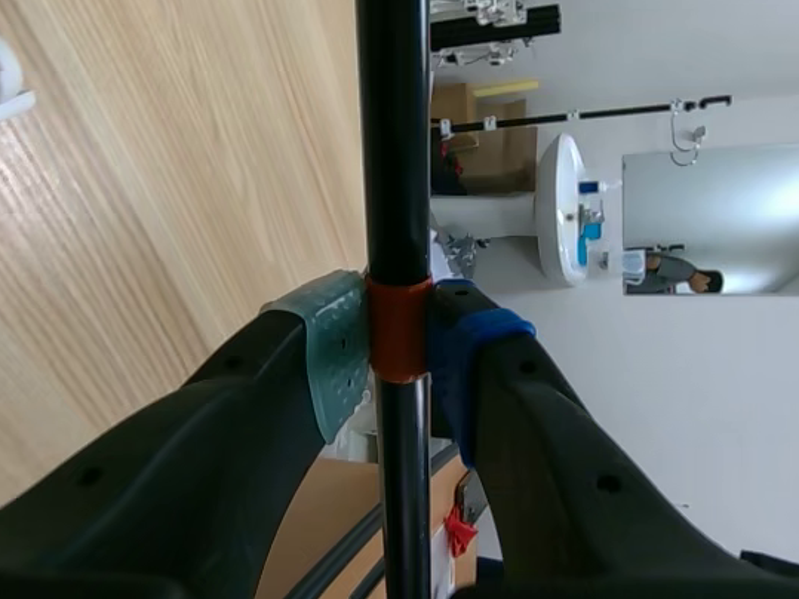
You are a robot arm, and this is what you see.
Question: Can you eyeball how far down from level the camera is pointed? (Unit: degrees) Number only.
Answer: 23

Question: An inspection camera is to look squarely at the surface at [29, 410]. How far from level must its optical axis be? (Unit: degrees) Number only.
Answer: 90

